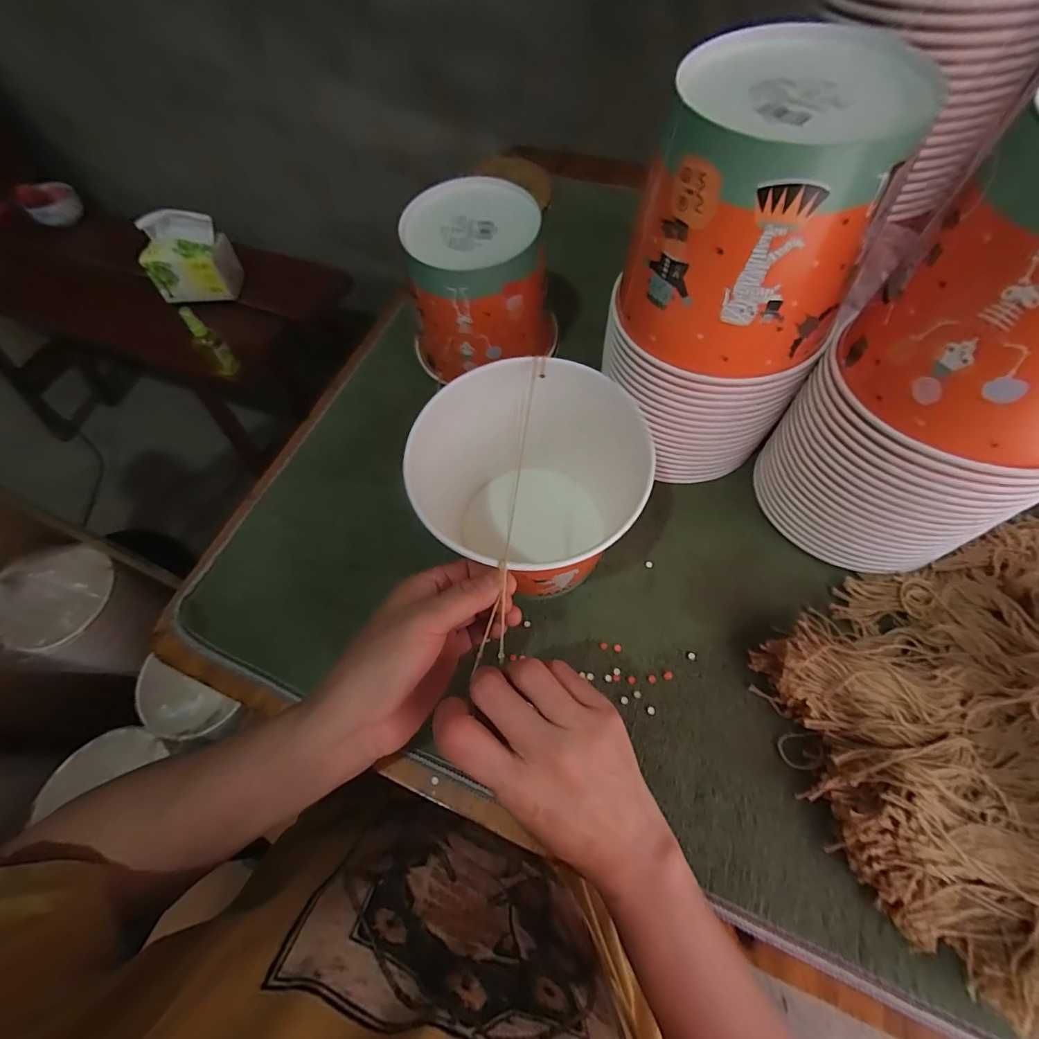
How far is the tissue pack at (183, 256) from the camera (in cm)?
85.2
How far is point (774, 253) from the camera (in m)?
0.281
